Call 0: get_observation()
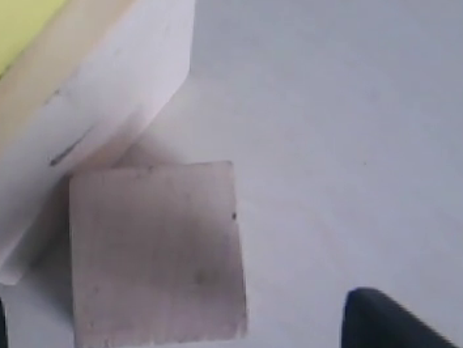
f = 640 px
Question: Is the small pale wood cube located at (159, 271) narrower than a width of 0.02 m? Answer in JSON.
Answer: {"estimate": false}

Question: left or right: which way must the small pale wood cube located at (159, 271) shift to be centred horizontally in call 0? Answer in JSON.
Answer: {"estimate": "right"}

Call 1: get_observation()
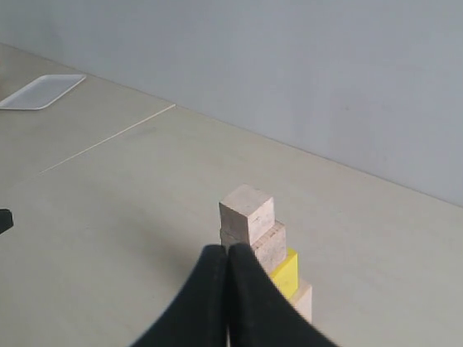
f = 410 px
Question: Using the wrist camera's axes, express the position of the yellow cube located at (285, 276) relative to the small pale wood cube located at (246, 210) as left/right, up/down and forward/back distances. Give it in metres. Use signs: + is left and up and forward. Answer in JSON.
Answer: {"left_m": -0.045, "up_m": -0.077, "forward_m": 0.045}

